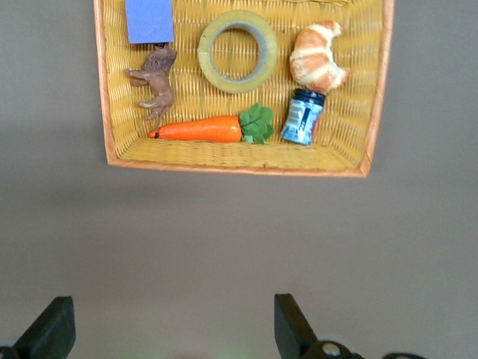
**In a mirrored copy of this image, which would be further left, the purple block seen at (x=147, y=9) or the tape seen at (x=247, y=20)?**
the tape

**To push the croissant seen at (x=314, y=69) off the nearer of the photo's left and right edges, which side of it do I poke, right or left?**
left

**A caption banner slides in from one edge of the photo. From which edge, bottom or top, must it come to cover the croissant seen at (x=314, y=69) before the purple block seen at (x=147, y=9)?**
bottom

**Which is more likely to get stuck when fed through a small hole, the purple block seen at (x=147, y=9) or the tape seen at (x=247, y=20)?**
the tape

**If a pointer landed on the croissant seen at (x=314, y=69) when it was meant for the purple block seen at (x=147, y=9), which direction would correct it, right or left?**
left

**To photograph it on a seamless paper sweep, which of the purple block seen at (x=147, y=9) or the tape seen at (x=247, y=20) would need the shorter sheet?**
the purple block

